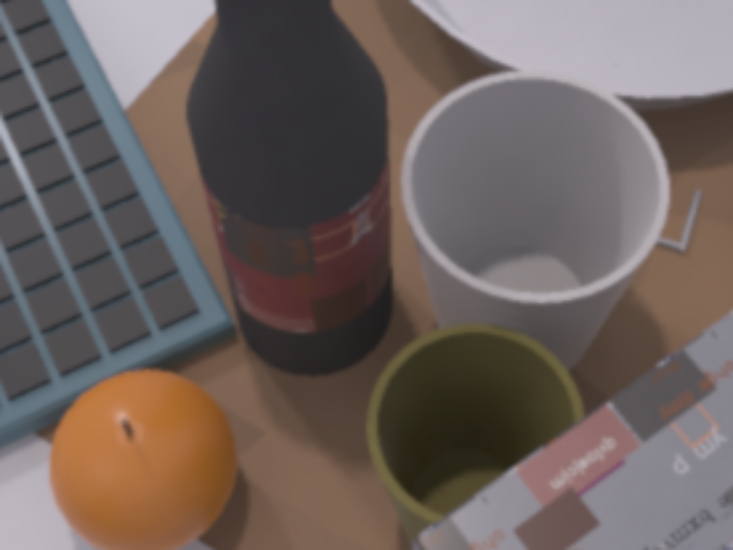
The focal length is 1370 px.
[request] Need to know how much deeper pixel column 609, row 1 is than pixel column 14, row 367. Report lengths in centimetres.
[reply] 8.3 cm farther.
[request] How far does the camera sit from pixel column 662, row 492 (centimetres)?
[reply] Maybe 28.3 cm.
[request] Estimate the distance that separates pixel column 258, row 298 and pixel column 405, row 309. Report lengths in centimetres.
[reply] It's about 8.0 cm.
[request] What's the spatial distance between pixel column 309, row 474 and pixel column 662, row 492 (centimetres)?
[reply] 23.8 cm
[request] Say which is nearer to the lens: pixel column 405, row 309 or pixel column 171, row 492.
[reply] Pixel column 171, row 492, by the look of it.
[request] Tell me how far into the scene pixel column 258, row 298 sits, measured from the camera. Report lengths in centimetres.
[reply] About 47.1 cm from the camera.
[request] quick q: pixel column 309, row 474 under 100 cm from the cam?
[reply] yes
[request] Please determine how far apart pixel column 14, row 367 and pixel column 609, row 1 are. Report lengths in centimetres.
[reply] approx 29.0 cm
